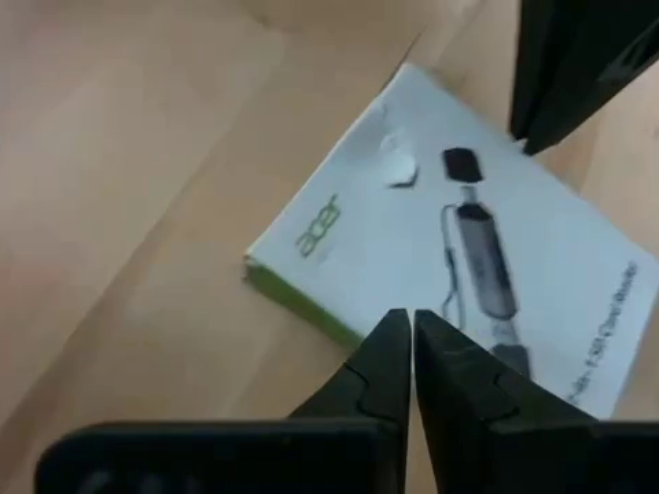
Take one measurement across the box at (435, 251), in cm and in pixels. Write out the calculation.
True size: about 13.0 cm
Edge pixels: (320, 165), (621, 392)
Size in pixels = sqrt((621 - 320)^2 + (392 - 165)^2) = 377 px
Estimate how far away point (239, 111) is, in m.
0.14
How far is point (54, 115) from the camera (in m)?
0.13
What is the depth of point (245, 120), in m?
0.14
